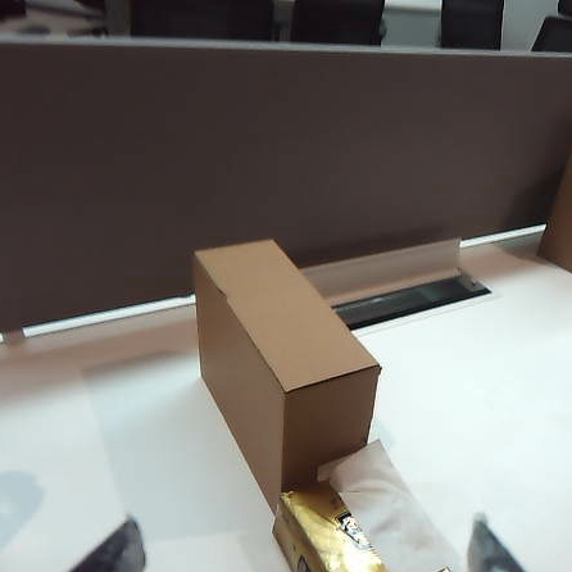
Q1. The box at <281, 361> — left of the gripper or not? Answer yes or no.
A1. Yes

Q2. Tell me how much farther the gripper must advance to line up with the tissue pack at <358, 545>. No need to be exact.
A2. 26 cm along the approach axis.

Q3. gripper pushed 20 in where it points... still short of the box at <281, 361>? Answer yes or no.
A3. No

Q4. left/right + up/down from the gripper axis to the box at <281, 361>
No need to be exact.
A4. It's 6 cm left and 19 cm down.

